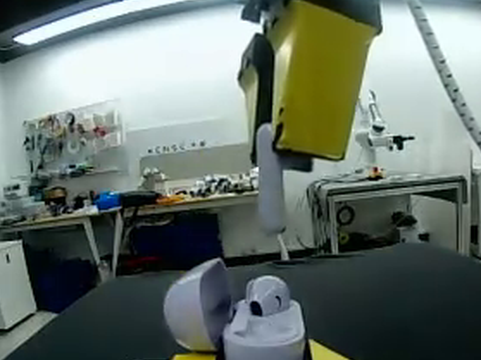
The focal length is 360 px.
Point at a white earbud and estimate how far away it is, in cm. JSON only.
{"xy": [266, 291], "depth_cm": 11.2}
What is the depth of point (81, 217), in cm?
253.5
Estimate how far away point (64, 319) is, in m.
0.482
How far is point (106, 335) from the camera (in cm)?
42.6
